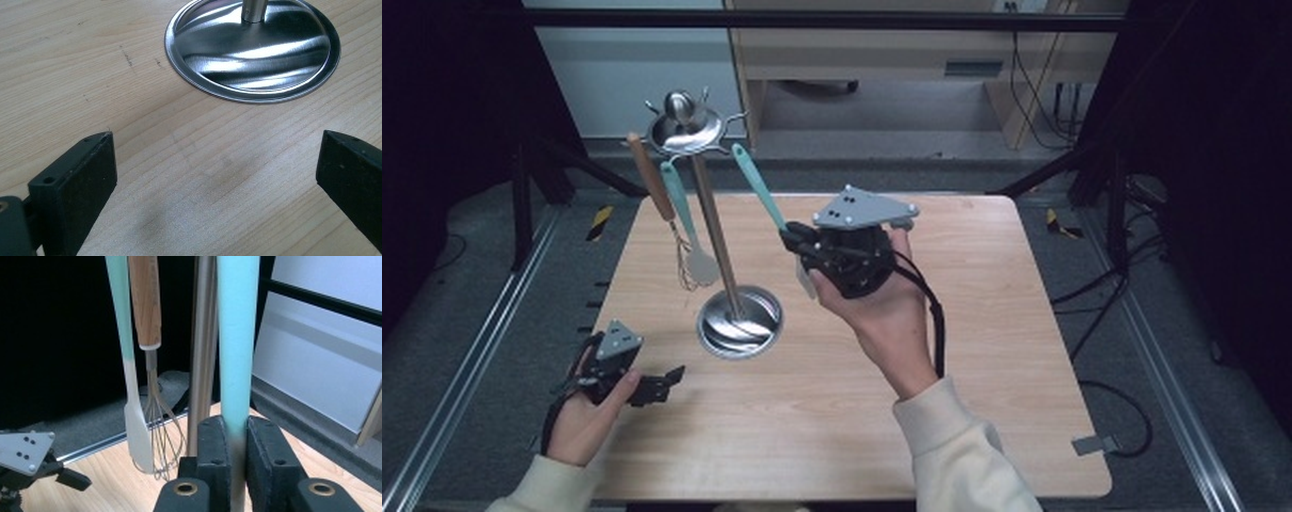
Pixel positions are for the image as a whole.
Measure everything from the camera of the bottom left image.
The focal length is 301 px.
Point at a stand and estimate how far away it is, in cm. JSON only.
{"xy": [204, 339], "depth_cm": 20.9}
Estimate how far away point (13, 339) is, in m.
1.13
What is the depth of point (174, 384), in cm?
183.1
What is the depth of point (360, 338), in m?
1.33
